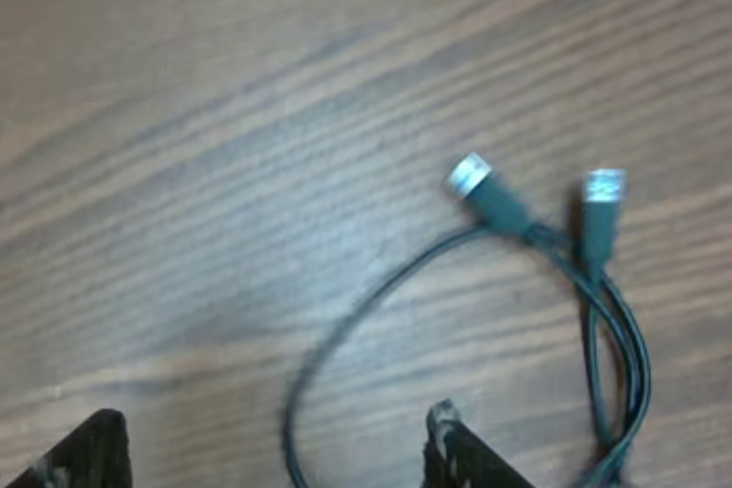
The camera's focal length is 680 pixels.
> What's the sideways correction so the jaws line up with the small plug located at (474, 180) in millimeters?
right 85 millimeters
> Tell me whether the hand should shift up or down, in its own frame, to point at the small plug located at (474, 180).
down
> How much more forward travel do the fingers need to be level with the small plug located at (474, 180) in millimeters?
212 millimeters
